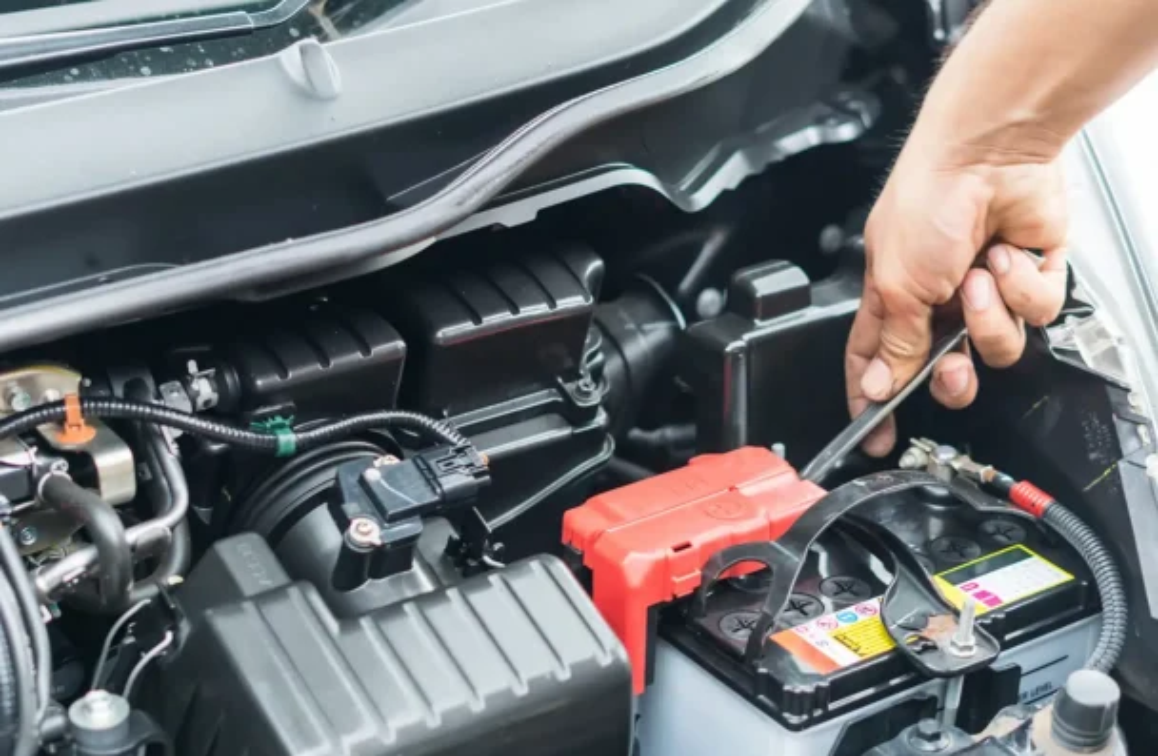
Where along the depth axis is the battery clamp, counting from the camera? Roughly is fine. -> approximately 1068 millimeters
